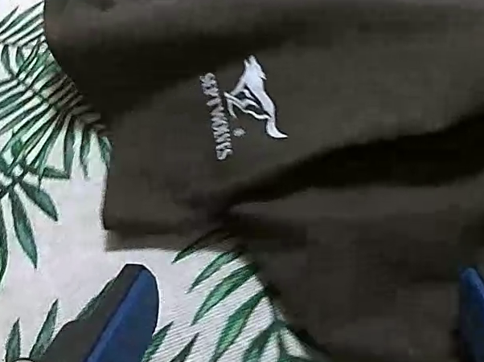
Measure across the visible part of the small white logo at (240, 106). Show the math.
Actual size: about 2.0 cm
Opposite edges: (210, 117), (269, 96)
Size in pixels = sqrt((269 - 210)^2 + (117 - 96)^2) = 63 px
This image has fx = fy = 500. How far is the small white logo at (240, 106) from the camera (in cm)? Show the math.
Depth = focal length * actual size / size in pixels = 500 * 2.0 / 63 = 15.9 cm
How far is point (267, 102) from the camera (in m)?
0.155
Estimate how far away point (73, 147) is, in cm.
18.6
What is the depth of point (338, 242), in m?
0.138
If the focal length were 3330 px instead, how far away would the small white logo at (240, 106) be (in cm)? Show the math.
Depth = focal length * actual size / size in pixels = 3330 * 2.0 / 63 = 105.7 cm
